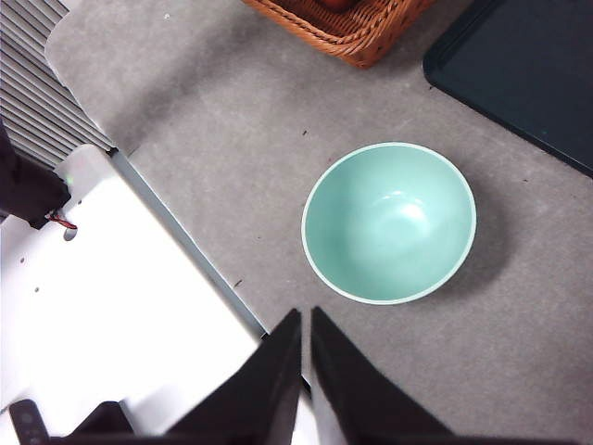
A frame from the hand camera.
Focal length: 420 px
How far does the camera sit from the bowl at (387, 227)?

The camera sees the bowl at (387, 227) at a depth of 34.2 cm.

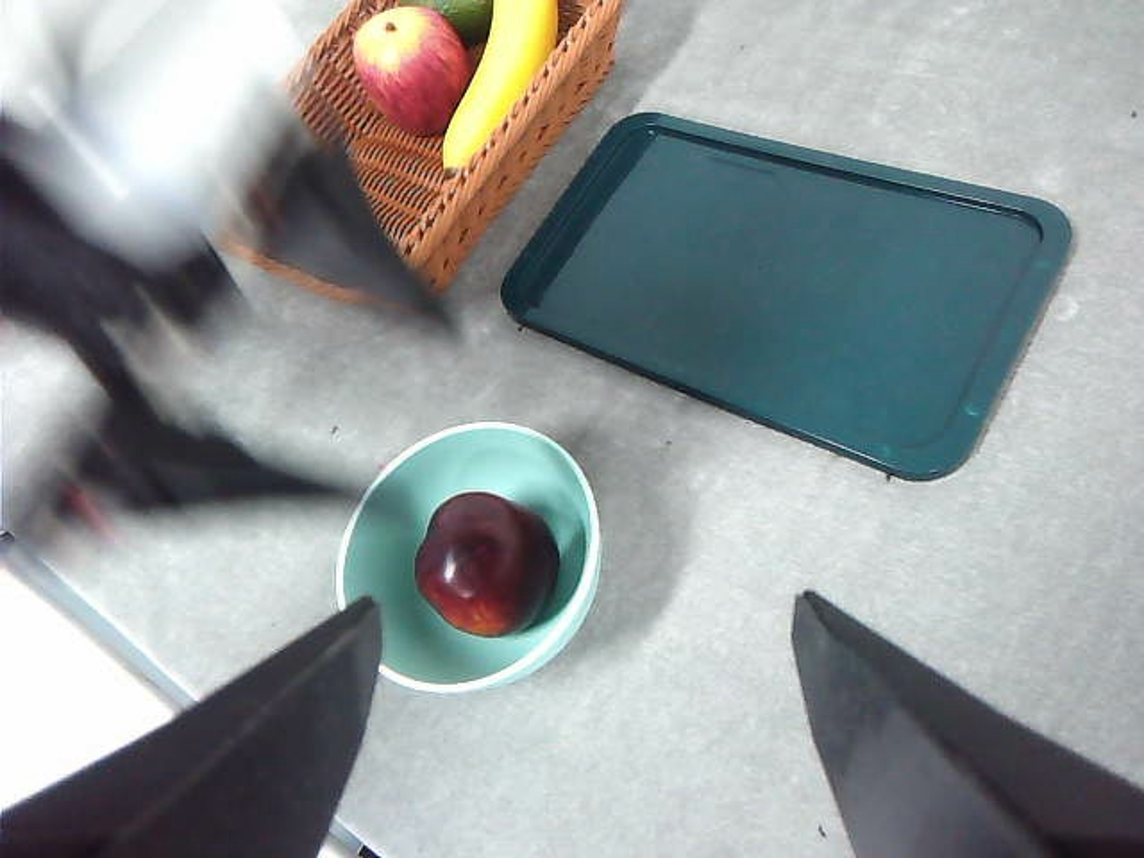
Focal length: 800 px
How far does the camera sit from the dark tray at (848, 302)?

The camera sees the dark tray at (848, 302) at a depth of 40.6 cm.

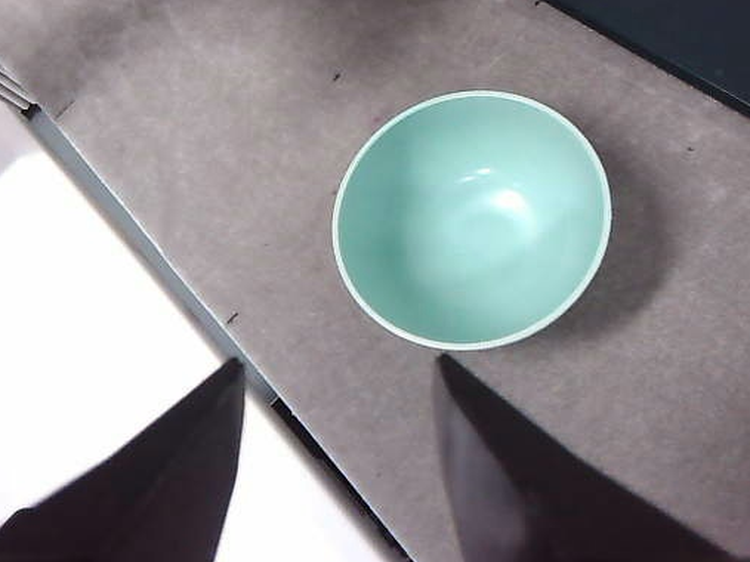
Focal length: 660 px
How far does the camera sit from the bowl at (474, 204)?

The camera sees the bowl at (474, 204) at a depth of 34.5 cm.

